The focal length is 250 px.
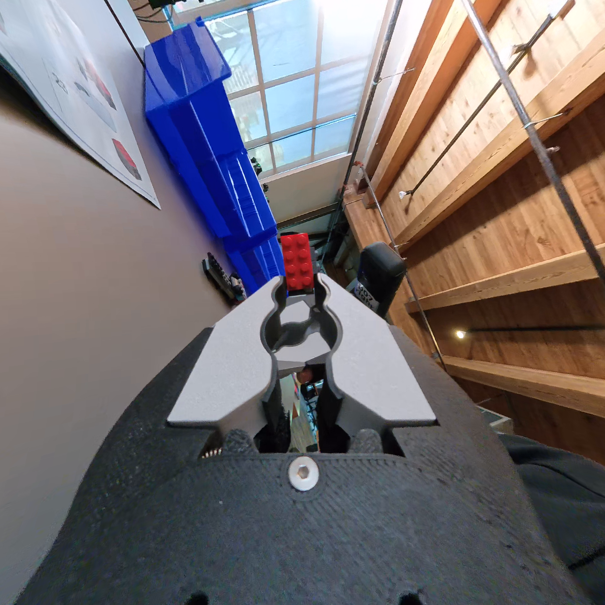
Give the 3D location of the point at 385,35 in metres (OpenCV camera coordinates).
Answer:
(0.904, -2.904, 2.763)

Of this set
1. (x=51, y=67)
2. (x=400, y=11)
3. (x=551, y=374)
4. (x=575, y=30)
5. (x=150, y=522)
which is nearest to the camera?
(x=150, y=522)

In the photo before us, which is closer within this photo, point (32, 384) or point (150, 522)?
point (150, 522)

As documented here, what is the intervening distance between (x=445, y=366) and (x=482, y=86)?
3.793m

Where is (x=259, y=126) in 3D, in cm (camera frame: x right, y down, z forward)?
(-59.1, -239.5, 346.1)

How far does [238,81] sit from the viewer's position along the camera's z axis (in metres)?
2.800

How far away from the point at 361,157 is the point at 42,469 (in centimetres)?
546.9

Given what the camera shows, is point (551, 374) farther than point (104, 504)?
Yes

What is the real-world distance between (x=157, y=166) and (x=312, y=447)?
2.187 m

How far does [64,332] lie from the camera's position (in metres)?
0.091

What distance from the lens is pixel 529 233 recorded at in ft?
8.540

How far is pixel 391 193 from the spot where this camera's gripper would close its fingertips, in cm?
546.0

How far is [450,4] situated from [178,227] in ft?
13.023

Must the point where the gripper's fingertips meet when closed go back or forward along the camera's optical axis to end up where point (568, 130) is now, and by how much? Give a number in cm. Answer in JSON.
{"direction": "forward", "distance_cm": 187.3}

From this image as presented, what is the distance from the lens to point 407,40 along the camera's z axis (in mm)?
2835

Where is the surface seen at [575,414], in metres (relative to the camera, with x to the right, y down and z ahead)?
(2.957, 1.212, 2.746)

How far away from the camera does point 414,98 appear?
10.241ft

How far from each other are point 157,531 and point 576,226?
2528mm

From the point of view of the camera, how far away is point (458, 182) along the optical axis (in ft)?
9.481

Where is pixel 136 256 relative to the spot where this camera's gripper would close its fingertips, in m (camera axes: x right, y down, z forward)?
(-0.103, -0.013, 0.005)

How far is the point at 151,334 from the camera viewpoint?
0.144 metres

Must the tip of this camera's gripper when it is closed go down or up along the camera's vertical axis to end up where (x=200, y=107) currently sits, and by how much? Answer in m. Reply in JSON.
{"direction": "up", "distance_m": 0.360}

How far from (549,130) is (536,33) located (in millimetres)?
740

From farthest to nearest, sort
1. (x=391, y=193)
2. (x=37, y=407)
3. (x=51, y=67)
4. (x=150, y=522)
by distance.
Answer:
1. (x=391, y=193)
2. (x=51, y=67)
3. (x=37, y=407)
4. (x=150, y=522)

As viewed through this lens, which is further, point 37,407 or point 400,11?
point 400,11

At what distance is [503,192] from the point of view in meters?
2.737

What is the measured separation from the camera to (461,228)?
3.477 m
